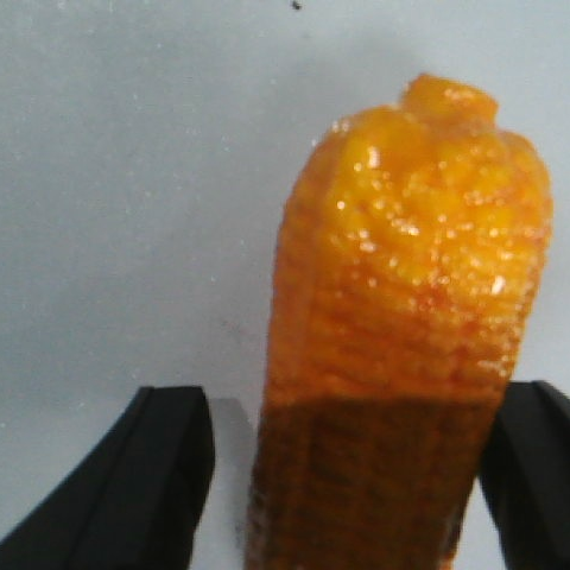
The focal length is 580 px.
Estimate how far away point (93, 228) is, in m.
0.126
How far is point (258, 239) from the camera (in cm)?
13.1
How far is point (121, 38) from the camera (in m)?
0.121
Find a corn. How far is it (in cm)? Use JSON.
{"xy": [415, 232], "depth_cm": 8.5}
